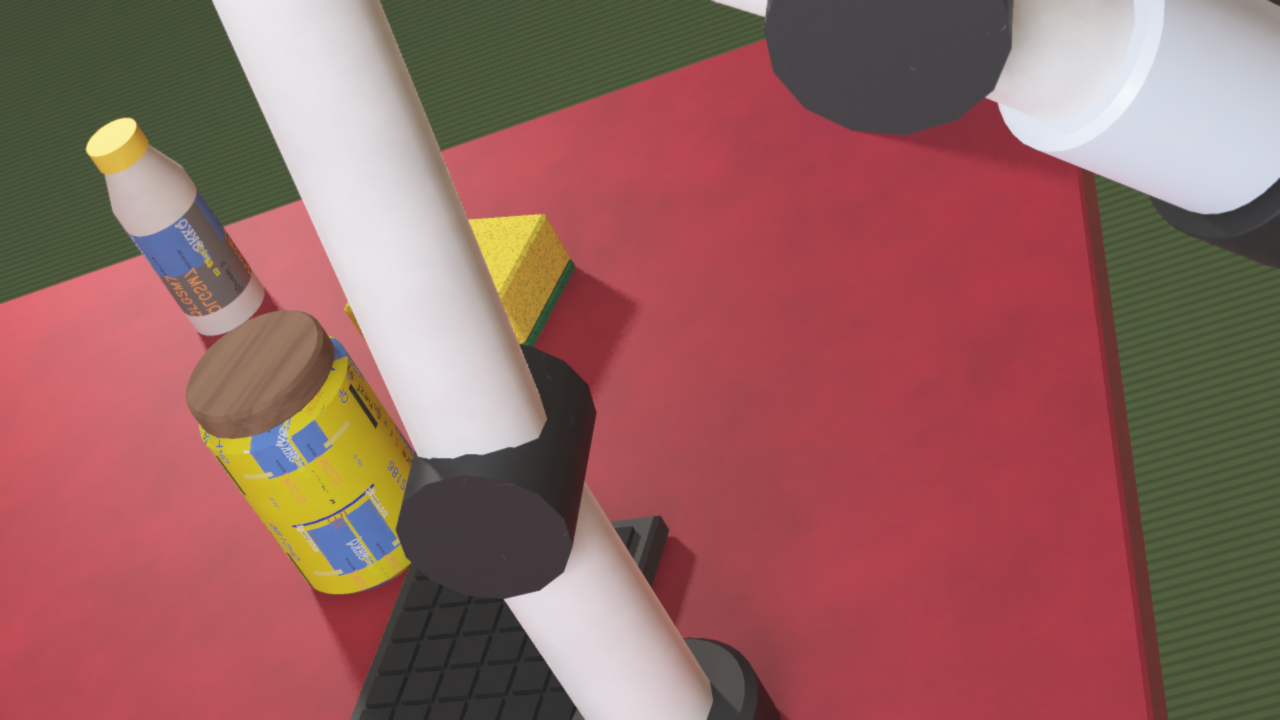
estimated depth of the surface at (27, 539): 155 cm.
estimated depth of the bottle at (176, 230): 157 cm.
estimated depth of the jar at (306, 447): 133 cm.
